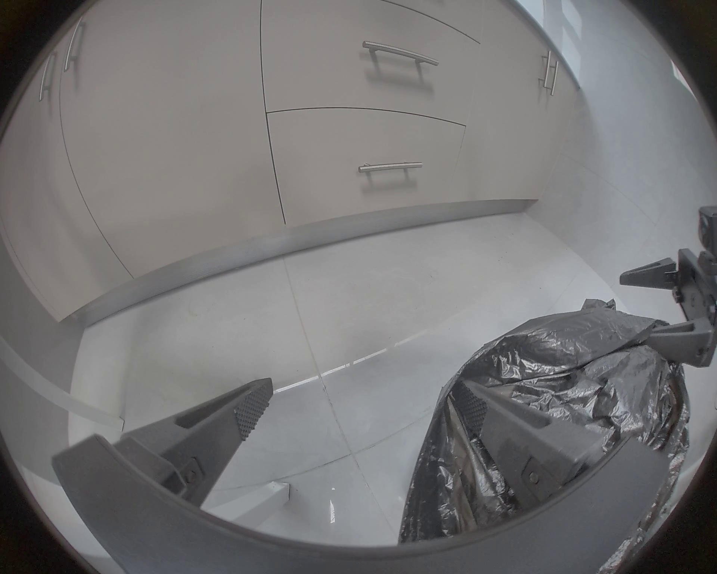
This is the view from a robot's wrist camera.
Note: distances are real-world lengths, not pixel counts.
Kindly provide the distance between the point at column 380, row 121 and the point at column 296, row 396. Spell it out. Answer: Fifty-one centimetres.
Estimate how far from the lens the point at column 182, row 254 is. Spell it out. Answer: Thirty-one centimetres.
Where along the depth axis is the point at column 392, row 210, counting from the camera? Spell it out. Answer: Fifty-four centimetres.
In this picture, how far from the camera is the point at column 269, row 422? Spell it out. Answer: Twenty-four centimetres.
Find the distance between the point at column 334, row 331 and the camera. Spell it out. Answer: Thirty-six centimetres.
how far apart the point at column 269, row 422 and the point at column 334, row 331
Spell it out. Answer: Nineteen centimetres.
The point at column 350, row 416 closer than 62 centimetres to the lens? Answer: Yep.
